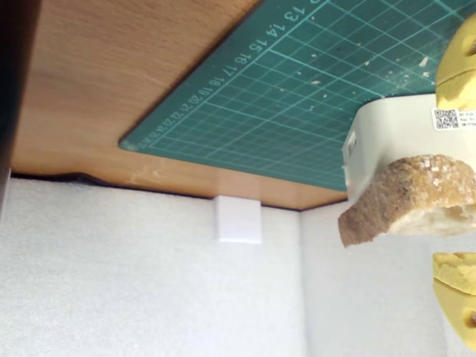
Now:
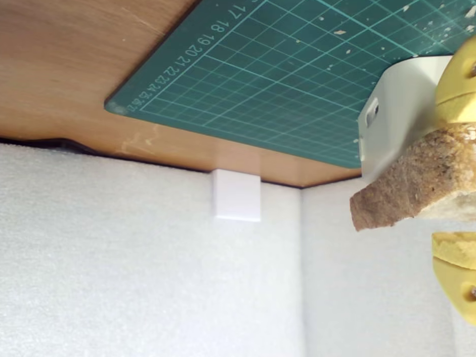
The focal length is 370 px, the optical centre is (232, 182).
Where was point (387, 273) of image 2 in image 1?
[382, 289]
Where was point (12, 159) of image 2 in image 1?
[33, 192]
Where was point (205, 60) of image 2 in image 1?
[205, 106]
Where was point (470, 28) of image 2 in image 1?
[425, 74]
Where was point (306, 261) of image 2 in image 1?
[307, 280]
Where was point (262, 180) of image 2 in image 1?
[262, 204]
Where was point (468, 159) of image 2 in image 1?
[423, 183]
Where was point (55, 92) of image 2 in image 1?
[75, 134]
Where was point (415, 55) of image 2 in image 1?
[382, 96]
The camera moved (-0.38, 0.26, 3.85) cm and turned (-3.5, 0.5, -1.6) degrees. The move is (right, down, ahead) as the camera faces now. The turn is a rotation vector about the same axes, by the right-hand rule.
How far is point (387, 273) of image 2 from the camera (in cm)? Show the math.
In image 1: (382, 289)
Lens distortion: small
With the camera's turn undone = (382, 289) rotated by (3.5, -0.5, 1.6) degrees = (373, 269)
Parallax in x = 373 - 387 = -14 px
Pixels from centre = 373 - 232 = 141 px
Depth = (focal length · move right - pixels from centre · move ahead) / parallax = (370 · (-0.38) - 141 · 3.85) / (-14) = (-140.6 - 542.85) / (-14) = -683.45 / (-14) = 48.8 cm
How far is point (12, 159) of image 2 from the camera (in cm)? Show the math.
In image 1: (33, 192)
Lens distortion: small
With the camera's turn undone = (33, 192) rotated by (3.5, -0.5, 1.6) degrees = (29, 164)
Parallax in x = 29 - 12 = 17 px
Pixels from centre = 29 - 232 = -203 px
Depth = (focal length · move right - pixels from centre · move ahead) / parallax = (370 · (-0.38) - (-203) · 3.85) / 17 = (-140.6 - (-781.55)) / 17 = 640.95 / 17 = 37.7 cm
